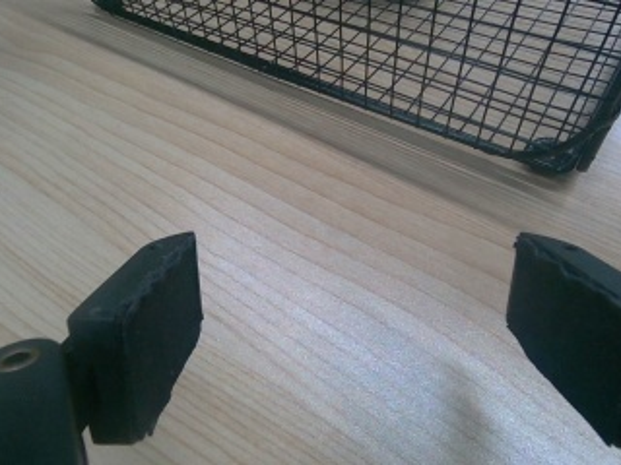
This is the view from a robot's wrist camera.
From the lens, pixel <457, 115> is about 18.7 centimetres away.
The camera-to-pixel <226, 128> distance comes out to 20.5 centimetres.
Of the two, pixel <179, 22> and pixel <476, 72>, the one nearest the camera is pixel <476, 72>.
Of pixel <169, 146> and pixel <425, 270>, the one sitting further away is pixel <169, 146>.
